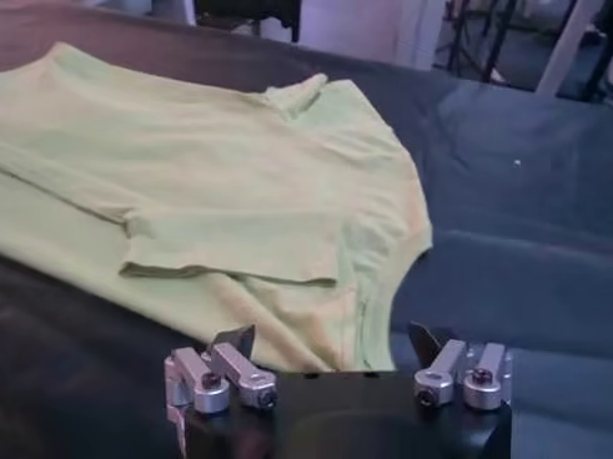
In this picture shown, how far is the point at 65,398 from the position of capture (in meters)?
0.259

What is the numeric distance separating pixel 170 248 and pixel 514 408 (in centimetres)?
27.8

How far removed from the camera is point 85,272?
1.057 feet

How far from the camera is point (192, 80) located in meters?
0.569

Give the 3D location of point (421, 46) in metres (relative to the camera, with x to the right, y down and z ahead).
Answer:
(0.328, -0.522, 1.175)

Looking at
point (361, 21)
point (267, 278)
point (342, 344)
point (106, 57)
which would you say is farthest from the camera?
point (361, 21)

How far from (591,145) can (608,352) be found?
30.0cm

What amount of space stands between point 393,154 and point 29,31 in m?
0.624

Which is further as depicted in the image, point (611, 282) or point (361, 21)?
point (361, 21)

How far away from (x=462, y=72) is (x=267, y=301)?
2.416 m

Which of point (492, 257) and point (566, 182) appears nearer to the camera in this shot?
point (492, 257)

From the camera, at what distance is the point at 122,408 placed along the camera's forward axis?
0.837 ft

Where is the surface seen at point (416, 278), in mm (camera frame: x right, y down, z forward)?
(90, 41, 336)

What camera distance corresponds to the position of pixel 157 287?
0.318 metres

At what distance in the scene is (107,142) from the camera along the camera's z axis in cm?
45.1

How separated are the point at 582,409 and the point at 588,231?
0.188 meters

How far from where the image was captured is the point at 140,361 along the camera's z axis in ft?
0.911

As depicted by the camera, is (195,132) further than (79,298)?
Yes

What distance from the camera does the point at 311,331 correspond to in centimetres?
29.5

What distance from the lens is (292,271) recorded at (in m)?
0.332

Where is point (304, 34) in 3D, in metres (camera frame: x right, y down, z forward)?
(-0.016, -1.314, 2.786)

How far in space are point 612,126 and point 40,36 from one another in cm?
84.1

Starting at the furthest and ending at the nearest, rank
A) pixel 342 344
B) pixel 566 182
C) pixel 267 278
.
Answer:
pixel 566 182
pixel 267 278
pixel 342 344
